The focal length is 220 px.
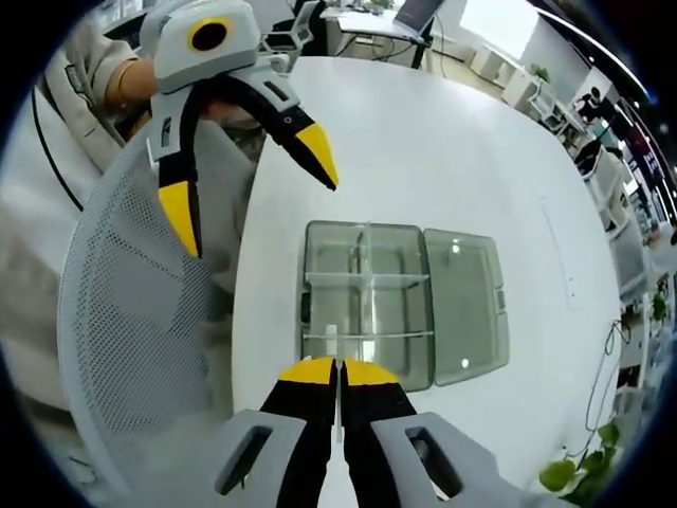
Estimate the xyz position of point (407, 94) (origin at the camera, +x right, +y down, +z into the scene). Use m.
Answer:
(0.160, -0.382, 0.402)

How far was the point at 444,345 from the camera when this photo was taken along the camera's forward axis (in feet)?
0.638

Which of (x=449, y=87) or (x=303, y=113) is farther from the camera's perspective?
(x=449, y=87)

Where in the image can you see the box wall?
[314,307]

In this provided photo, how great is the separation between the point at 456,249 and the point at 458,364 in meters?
0.129

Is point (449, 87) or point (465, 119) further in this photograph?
point (449, 87)

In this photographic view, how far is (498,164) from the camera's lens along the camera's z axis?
0.348 m

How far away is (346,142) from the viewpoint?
0.315 metres

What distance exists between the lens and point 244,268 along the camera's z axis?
0.770ft

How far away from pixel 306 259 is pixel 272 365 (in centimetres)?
11.5

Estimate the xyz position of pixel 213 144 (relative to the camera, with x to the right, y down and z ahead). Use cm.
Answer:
(-15.1, -13.6, 21.2)

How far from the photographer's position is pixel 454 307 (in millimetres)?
210

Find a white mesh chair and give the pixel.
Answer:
(139,319)

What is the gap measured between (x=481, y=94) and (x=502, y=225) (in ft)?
1.978

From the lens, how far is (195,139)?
0.185 metres

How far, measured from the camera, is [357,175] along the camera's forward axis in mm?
292

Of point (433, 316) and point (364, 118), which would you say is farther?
point (364, 118)

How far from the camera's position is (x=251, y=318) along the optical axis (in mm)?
217

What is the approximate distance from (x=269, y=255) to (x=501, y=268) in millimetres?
316
